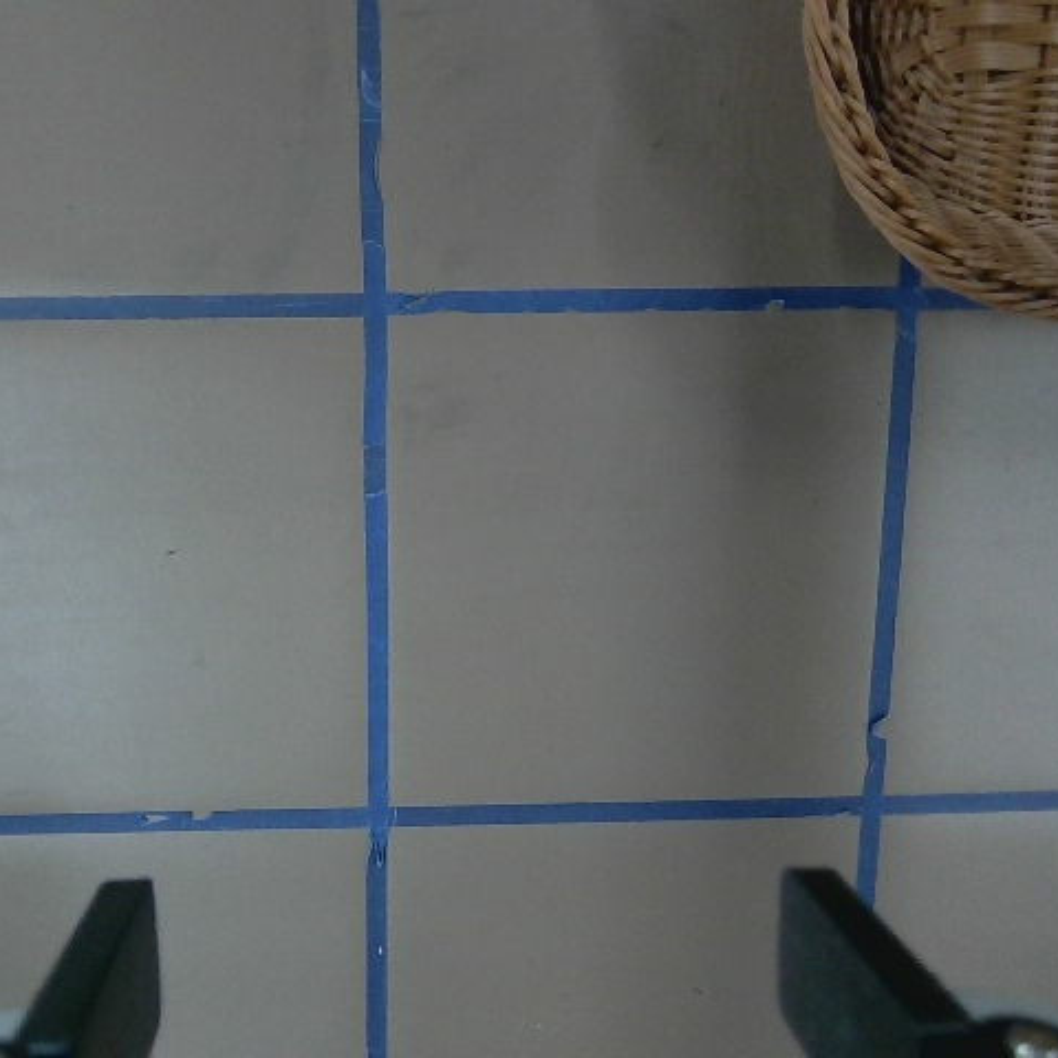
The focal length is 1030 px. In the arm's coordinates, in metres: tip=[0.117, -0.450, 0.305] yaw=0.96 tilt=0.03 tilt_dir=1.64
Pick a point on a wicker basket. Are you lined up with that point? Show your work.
Wicker basket: at (951, 100)
Going straight down, the gripper lands at: (399, 593)
Gap right in the image ≈ 0.236 m
Gap up in the image ≈ 0.205 m
Image right, in the arm's axes = (cos(yaw), sin(yaw)) = (cos(0.96), sin(0.96)) = (0.574, 0.819)
Image up, in the arm's axes = (-sin(yaw), cos(yaw)) = (-0.819, 0.574)
Move = gap right × image right + gap up × image up = 0.236 × (0.574, 0.819) + 0.205 × (-0.819, 0.574) = (-0.032, 0.311) m
Target = tip + move = (0.117, -0.450) + (-0.032, 0.311) = (0.085, -0.139) m
Length of the move = √((-0.032)² + 0.311²) = 0.313 m
Lined up (within 0.02 m)? 0.313 ≥ 0.02, so no
